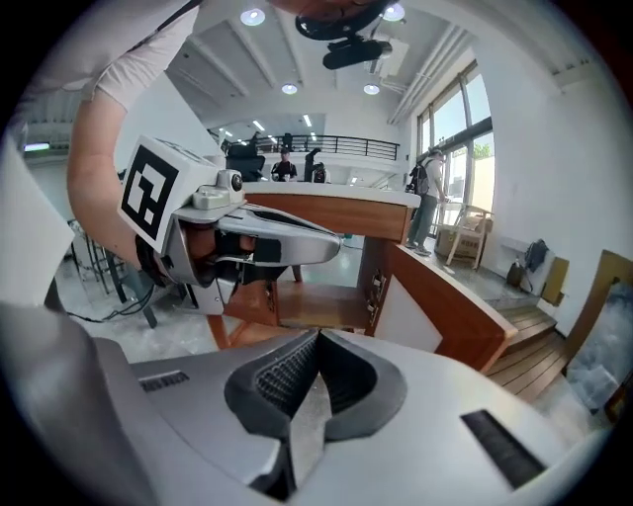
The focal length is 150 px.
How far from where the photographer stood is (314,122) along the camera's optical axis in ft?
19.062

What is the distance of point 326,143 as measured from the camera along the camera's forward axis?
232.27 inches

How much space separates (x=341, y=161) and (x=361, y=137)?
1.517 m

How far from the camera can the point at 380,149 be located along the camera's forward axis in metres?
5.751

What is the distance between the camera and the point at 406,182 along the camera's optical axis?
5103 millimetres

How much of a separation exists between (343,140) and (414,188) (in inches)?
220.98

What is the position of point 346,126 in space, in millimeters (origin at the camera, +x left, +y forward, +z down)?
(-1315, 5519, -5643)

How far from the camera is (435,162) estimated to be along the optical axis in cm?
161.8

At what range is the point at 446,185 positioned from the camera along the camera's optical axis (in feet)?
10.329

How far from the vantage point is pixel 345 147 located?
5868 mm

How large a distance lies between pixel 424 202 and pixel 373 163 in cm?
522.7

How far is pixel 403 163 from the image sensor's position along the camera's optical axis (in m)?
5.316

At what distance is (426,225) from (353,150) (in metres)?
5.741

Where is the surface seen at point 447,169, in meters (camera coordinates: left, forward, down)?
(-3.614, 3.035, -2.283)

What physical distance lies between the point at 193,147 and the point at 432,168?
18.235ft

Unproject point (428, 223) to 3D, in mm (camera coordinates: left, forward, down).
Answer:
(-1685, 1933, -418)

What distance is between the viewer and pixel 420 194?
6.048 feet
